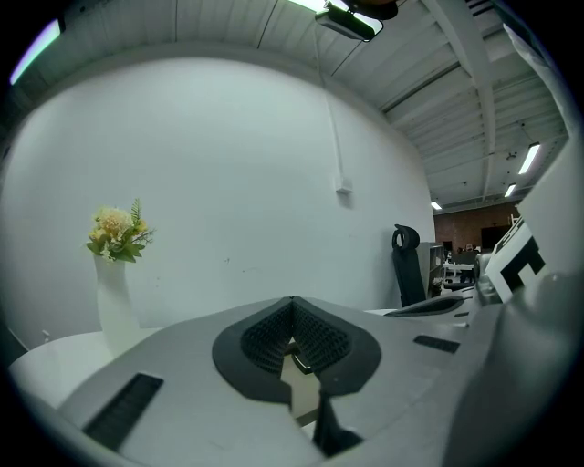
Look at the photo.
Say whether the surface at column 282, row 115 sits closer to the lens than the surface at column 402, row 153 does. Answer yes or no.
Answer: Yes
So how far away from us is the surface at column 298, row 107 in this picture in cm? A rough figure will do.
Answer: 63
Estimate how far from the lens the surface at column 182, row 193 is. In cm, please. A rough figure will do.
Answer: 39
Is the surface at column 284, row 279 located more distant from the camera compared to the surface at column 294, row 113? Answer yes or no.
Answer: No
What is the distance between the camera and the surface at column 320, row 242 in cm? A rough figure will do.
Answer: 60
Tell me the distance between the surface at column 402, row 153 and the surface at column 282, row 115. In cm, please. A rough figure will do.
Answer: 146
